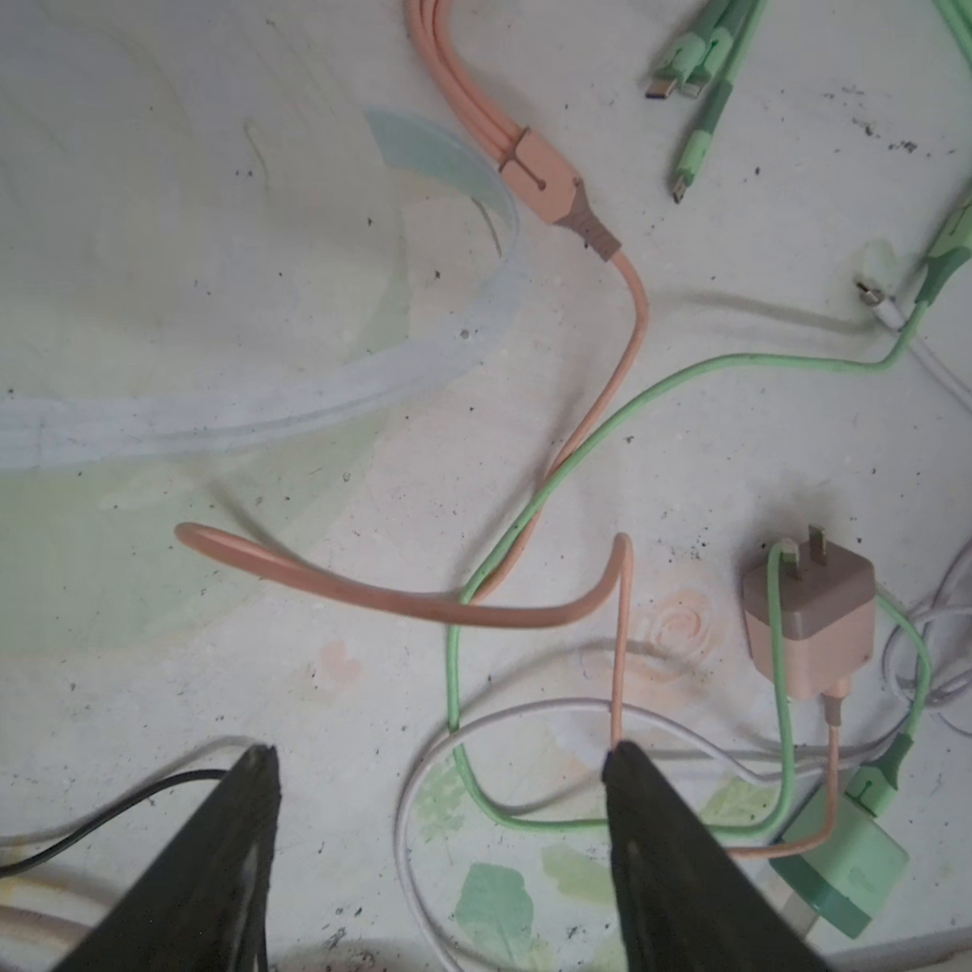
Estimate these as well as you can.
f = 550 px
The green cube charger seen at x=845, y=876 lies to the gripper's right.
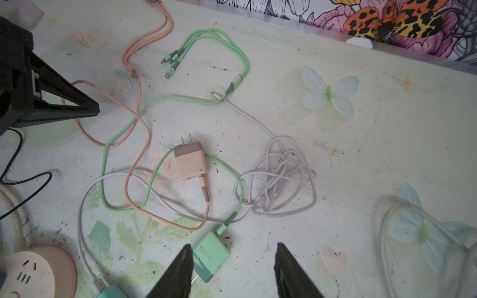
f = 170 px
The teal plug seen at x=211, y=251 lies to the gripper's left.
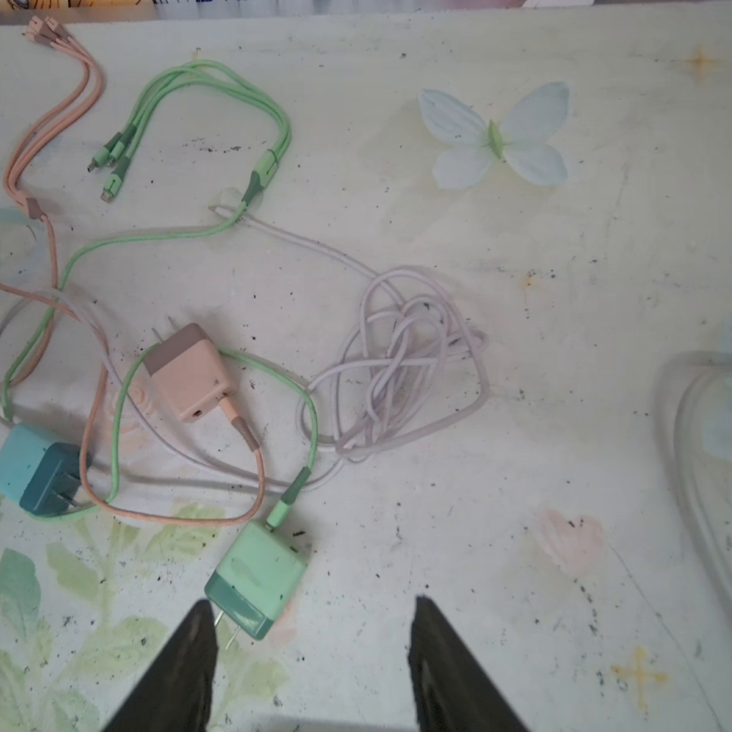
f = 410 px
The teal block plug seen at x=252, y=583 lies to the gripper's left.
